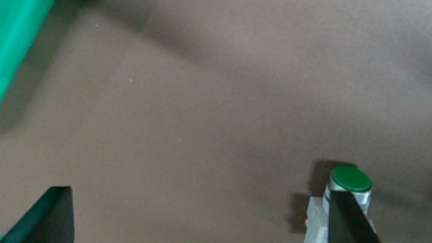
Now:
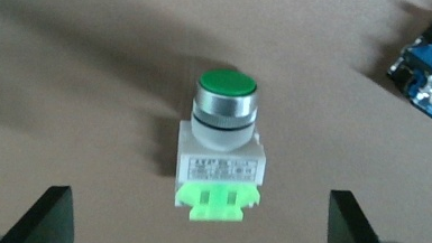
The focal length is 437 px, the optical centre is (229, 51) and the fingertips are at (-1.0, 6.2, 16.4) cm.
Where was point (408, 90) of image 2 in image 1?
out of view
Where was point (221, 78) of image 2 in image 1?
[347, 177]
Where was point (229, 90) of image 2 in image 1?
[352, 186]
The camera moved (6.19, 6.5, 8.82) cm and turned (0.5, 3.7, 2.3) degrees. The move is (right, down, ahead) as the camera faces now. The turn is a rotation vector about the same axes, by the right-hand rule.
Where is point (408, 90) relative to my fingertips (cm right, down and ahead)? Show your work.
In image 1: out of view, so can't triangulate
Estimated depth ≈ 19.0 cm
Right of the camera = (x − centre x) × depth ÷ focal length = (408 − 229) × 19.0 ÷ 437 = 7.8 cm
Down from the camera = (y − centre y) × depth ÷ focal length = (90 − 51) × 19.0 ÷ 437 = 1.7 cm
From the fingertips = (right, down, depth) − fingertips = (7.8, 1.7, 19.0) − (-1.0, 6.2, 16.4) = (8.8, -4.5, 2.6) cm
Between the fingers? no
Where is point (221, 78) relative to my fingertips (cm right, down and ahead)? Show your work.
In image 1: (347, 177)
Lens distortion: small
With the camera's turn undone = (347, 177) rotated by (-0.5, -3.7, -2.3) degrees = (322, 175)
Disparity in x = 322 − 221 = 101 px
Pixels from centre = 322 − 229 = 93 px
Depth = (focal length × move right − pixels from centre × move ahead) ÷ disparity = (437 × 6.19 − 93 × 8.82) ÷ 101 = (2705.03 − 820.26) ÷ 101 = 1884.77 ÷ 101 = 18.7 cm
Right of the camera = (x − centre x) × depth ÷ focal length = (221 − 229) × 18.7 ÷ 437 = -0.3 cm
Down from the camera = (y − centre y) × depth ÷ focal length = (78 − 51) × 18.7 ÷ 437 = 1.2 cm
From the fingertips = (right, down, depth) − fingertips = (-0.3, 1.2, 18.7) − (-1.0, 6.2, 16.4) = (0.7, -5.0, 2.3) cm
Between the fingers? no
